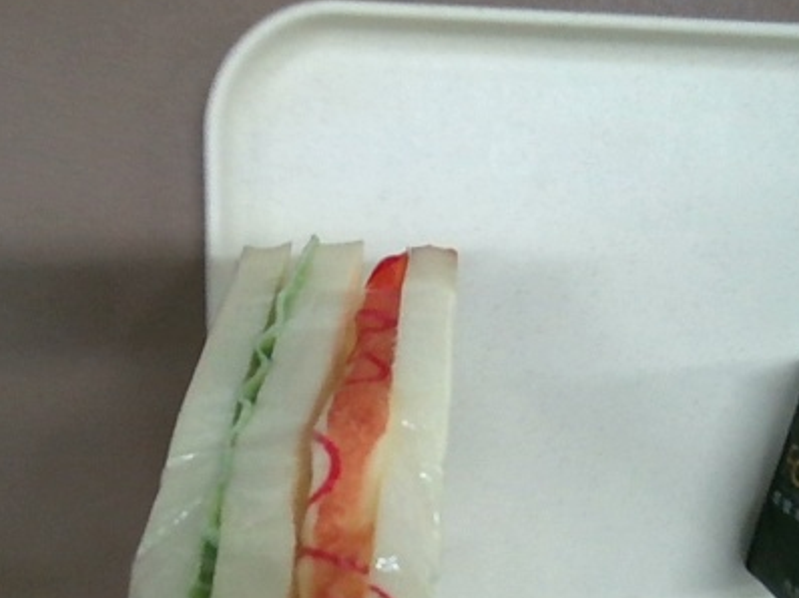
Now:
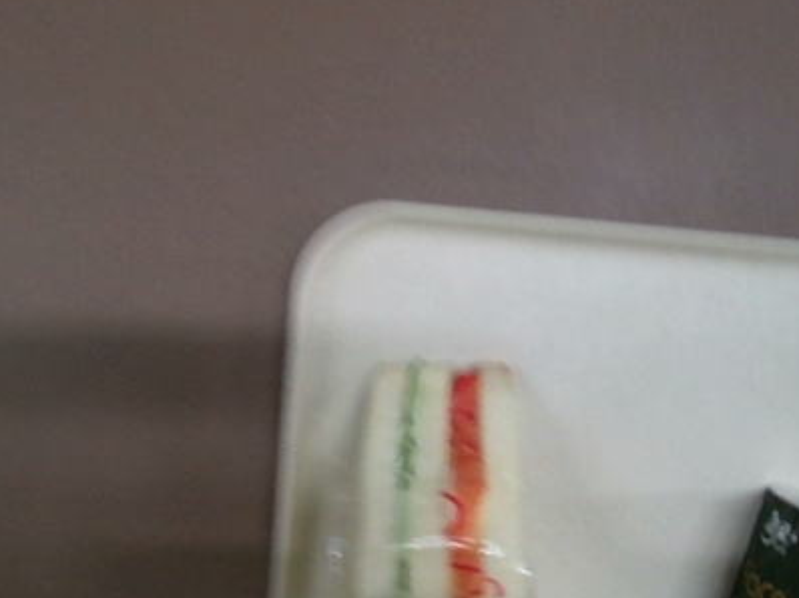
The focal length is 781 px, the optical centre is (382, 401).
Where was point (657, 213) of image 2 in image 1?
[674, 2]
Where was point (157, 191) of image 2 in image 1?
[17, 4]
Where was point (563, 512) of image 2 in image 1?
[563, 398]
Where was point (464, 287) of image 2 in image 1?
[428, 115]
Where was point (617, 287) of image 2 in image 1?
[624, 105]
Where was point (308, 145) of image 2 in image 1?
out of view
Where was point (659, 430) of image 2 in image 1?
[680, 289]
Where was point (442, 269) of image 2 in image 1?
[398, 92]
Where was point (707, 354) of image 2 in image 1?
[740, 187]
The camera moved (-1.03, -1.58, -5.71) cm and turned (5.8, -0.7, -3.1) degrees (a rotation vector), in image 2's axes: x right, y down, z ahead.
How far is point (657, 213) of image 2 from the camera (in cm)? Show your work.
Same point in image 1: (674, 2)
Lens distortion: small
With the camera's turn undone = (674, 2) rotated by (-5.8, 0.7, 3.1) degrees = (690, 111)
Parallax in y = 111 − 213 = -102 px
Pixels from centre = 111 − 401 = -290 px
Depth = (focal length × move down − pixels from centre × move ahead) / parallax = (781 × (-1.58) − (-290) × (-5.71)) / (-102) = (-1233.98 − 1655.9) / (-102) = -2889.88 / (-102) = 28.3 cm
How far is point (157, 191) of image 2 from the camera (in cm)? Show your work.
Same point in image 1: (17, 4)
Lens distortion: small
With the camera's turn undone = (17, 4) rotated by (-5.8, 0.7, 3.1) degrees = (63, 83)
Parallax in y = 83 − 191 = -108 px
Pixels from centre = 83 − 401 = -318 px
Depth = (focal length × move down − pixels from centre × move ahead) / parallax = (781 × (-1.58) − (-318) × (-5.71)) / (-108) = (-1233.98 − 1815.78) / (-108) = -3049.76 / (-108) = 28.2 cm
